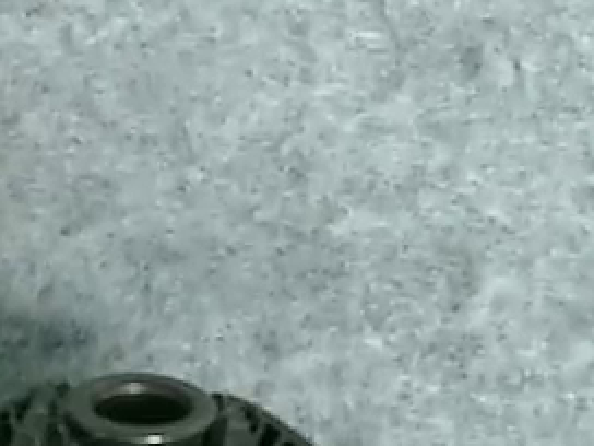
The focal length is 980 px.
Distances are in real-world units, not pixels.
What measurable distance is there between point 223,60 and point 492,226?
63 millimetres

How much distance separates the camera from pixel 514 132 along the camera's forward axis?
0.206 meters

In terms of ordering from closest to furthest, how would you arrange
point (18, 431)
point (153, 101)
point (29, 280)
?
1. point (18, 431)
2. point (29, 280)
3. point (153, 101)

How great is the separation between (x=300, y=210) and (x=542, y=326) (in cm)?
4.9

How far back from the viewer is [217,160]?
0.628 ft

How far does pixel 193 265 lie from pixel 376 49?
65mm

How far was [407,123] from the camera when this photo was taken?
20.3cm

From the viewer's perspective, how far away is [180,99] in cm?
19.7

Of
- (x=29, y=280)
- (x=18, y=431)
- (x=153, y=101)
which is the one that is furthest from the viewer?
(x=153, y=101)

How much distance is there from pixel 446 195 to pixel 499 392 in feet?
0.132

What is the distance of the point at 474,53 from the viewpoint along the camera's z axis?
0.214 metres

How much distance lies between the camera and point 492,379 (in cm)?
17.9

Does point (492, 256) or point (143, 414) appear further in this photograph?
point (492, 256)

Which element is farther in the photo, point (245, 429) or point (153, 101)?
point (153, 101)

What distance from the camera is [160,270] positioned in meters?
0.178

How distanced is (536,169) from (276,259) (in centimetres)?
5.7

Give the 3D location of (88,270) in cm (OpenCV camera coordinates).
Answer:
(-3.8, 0.9, 17.6)

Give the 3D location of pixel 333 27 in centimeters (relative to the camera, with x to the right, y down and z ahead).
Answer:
(0.8, -4.2, 21.2)

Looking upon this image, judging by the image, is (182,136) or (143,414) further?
(182,136)

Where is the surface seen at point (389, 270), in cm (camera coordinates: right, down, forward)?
(1.7, 0.9, 18.6)

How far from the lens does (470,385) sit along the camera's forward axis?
0.177 meters

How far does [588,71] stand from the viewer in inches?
8.53

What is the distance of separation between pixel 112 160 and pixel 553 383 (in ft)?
0.297
